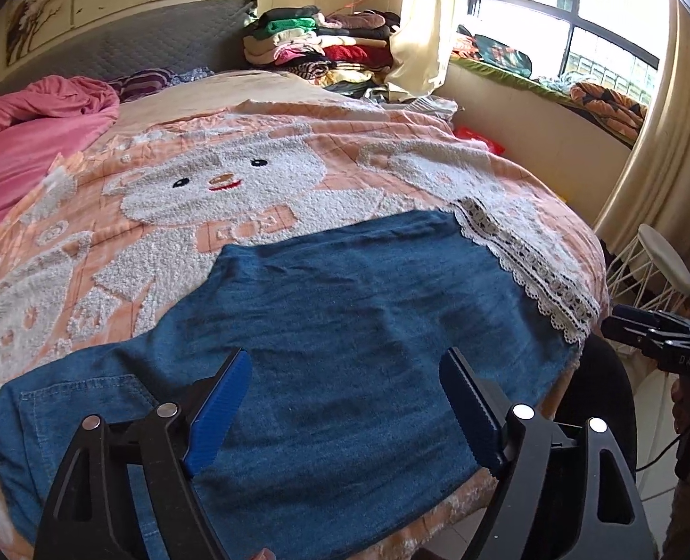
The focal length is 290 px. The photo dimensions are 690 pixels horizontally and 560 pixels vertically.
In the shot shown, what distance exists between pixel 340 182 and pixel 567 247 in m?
0.331

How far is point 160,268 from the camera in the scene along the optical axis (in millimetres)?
225

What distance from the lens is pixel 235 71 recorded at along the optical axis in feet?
4.320

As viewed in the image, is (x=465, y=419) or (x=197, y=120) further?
(x=197, y=120)

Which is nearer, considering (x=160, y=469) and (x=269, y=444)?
(x=160, y=469)

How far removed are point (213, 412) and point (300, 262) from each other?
15.9cm

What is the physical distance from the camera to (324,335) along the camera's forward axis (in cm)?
19.0

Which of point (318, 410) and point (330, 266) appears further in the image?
point (330, 266)

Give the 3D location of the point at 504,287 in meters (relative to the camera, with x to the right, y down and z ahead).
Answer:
(0.141, 0.006, 0.229)

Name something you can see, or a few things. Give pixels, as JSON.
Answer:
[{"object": "pink quilt", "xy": [18, 138]}, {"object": "white wire stool", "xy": [650, 271]}, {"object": "white lace hem", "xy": [527, 271]}]

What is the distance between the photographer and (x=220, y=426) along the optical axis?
0.257ft

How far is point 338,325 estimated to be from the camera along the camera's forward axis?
0.195m

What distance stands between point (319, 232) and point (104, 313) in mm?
209

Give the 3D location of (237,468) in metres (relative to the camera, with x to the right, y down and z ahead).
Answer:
(-0.059, 0.105, 0.129)

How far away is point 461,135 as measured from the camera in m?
1.457

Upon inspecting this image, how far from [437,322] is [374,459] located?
10.8cm

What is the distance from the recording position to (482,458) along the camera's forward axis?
65 millimetres

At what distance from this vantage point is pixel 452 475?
0.144 m
